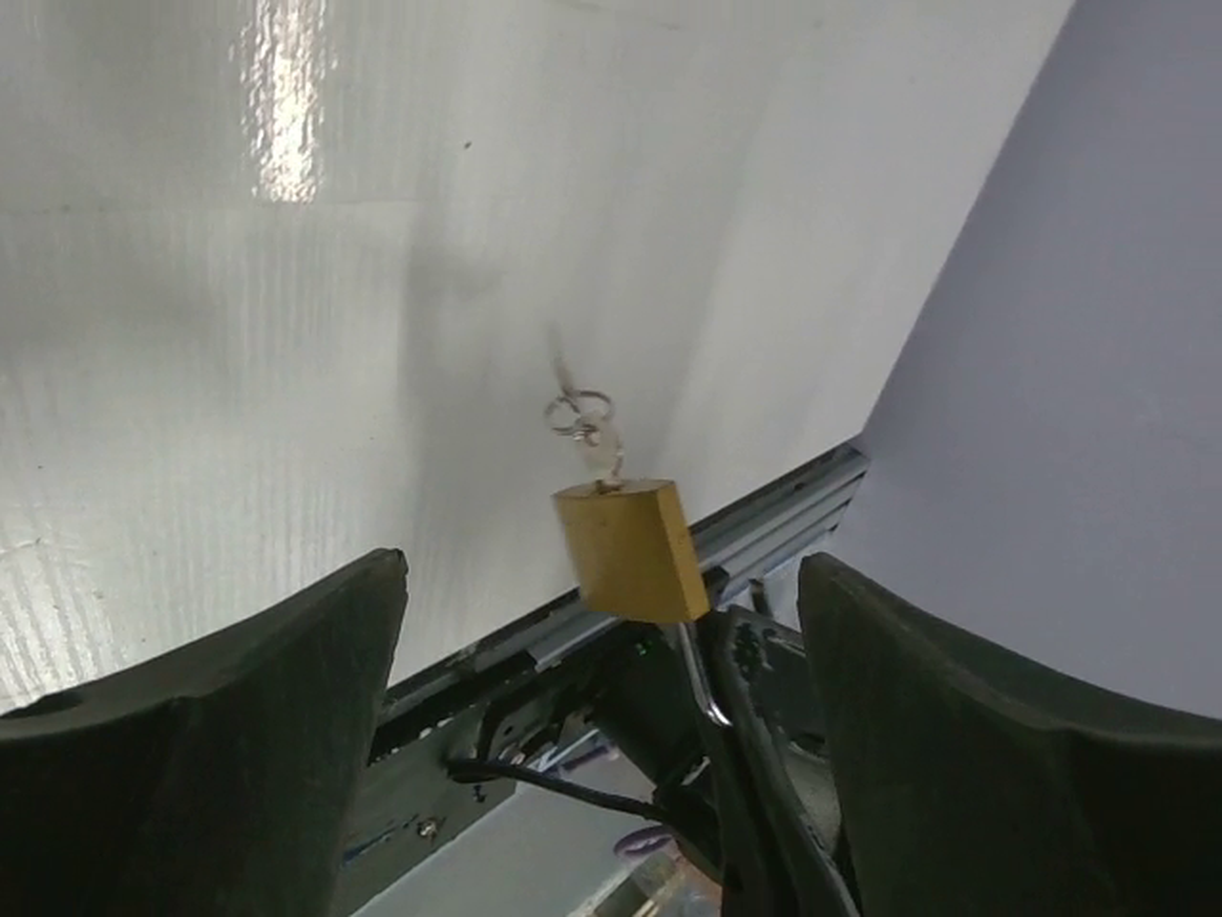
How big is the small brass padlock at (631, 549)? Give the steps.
Physical size ≈ 3.3 cm
Opposite edges: (614, 489), (652, 622)
Size in pixels = √((652 - 614)² + (622 - 489)²) = 138 px
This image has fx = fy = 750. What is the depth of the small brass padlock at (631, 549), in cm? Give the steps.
Distance = focal length × physical size / size in pixels = 750 × 3.3 / 138 = 17.9 cm
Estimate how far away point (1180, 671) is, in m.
0.523
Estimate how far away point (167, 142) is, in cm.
13.6
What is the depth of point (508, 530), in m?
0.291
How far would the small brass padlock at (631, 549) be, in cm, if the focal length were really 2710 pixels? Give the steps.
Distance = focal length × physical size / size in pixels = 2710 × 3.3 / 138 = 64.8 cm
